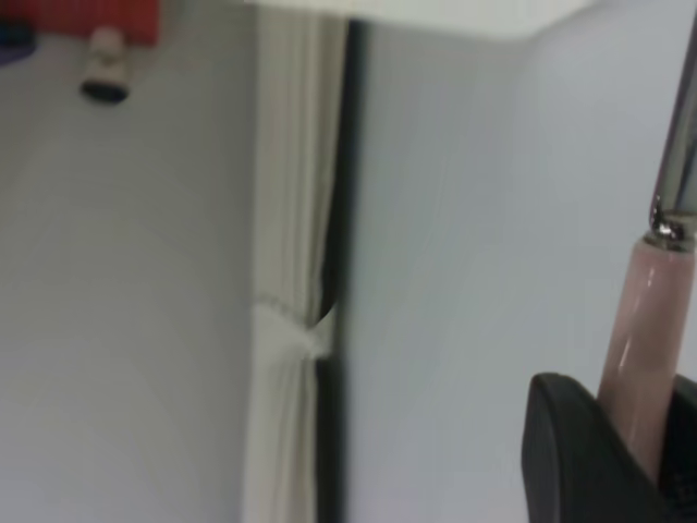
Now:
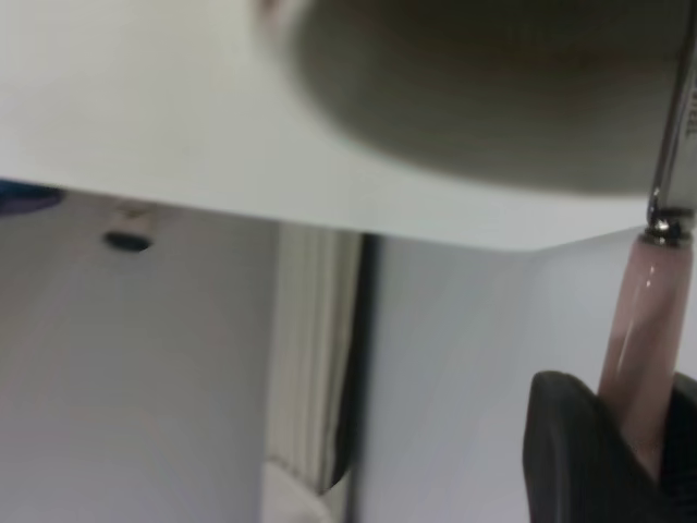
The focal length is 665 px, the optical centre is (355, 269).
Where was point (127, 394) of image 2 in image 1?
[116, 245]
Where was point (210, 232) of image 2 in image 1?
[188, 83]
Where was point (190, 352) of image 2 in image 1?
[174, 205]
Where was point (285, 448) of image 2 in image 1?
[274, 289]
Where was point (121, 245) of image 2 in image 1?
[99, 97]
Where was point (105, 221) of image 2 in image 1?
[81, 69]
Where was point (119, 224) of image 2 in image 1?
[96, 71]
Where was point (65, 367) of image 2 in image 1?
[52, 218]
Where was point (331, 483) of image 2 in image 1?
[319, 317]
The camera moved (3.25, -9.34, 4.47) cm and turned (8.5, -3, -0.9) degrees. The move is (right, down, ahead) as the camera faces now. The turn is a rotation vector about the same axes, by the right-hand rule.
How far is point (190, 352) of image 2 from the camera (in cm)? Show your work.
In image 1: (174, 205)
Lens distortion: small
Without the rotation = (174, 205) rotated by (-8.5, 3, 0.9) degrees = (212, 302)
Disparity in y = 302 - 352 = -50 px
Pixels from centre = 302 - 269 = 33 px
Depth = (focal length × move down - pixels from centre × move ahead) / disparity = (665 × (-9.34) - 33 × 4.47) / (-50) = (-6211.1 - 147.51) / (-50) = -6358.61 / (-50) = 127.2 cm
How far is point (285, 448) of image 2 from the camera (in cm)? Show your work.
In image 1: (274, 289)
Lens distortion: small
Without the rotation = (274, 289) rotated by (-8.5, 3, 0.9) degrees = (307, 388)
Disparity in y = 388 - 448 = -60 px
Pixels from centre = 388 - 269 = 119 px
Depth = (focal length × move down - pixels from centre × move ahead) / disparity = (665 × (-9.34) - 119 × 4.47) / (-60) = (-6211.1 - 531.93) / (-60) = -6743.03 / (-60) = 112.4 cm
